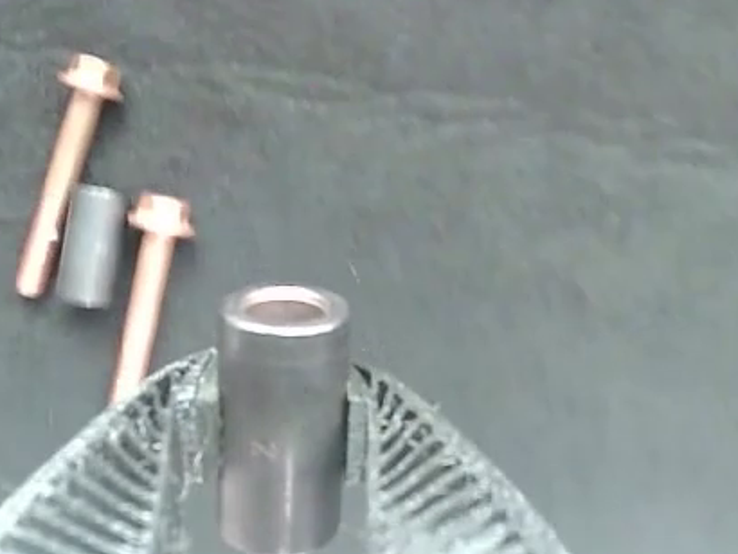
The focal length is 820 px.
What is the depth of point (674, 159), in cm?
25.0
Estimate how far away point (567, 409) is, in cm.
25.3
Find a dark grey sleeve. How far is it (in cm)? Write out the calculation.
Location: (283, 428)
Endpoints: (220, 422), (346, 422)
Span in pixels = 346 - 220 = 126 px
Actual span ≈ 1.8 cm
Distance = focal length · actual span / span in pixels = 820 · 1.8 / 126 = 11.7 cm
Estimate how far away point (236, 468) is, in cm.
11.8
